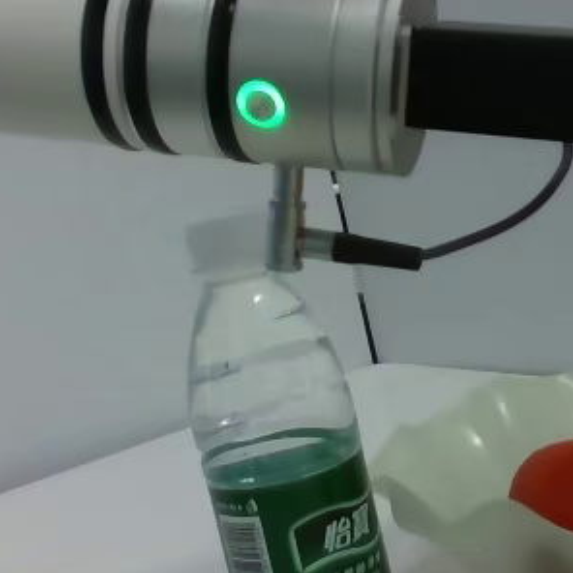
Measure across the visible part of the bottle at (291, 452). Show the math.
Actual size ≈ 5.7 cm
Opposite edges: (204, 473), (359, 437)
Size in pixels = sqrt((359 - 204)^2 + (473 - 437)^2) = 159 px
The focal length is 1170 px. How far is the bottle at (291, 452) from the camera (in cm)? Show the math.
Depth = focal length * actual size / size in pixels = 1170 * 5.7 / 159 = 41.9 cm
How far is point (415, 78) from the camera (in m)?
0.33
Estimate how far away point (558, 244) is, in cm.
78.5
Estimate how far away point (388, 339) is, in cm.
98.2
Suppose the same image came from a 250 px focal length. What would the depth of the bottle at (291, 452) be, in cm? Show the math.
Depth = focal length * actual size / size in pixels = 250 * 5.7 / 159 = 9.0 cm
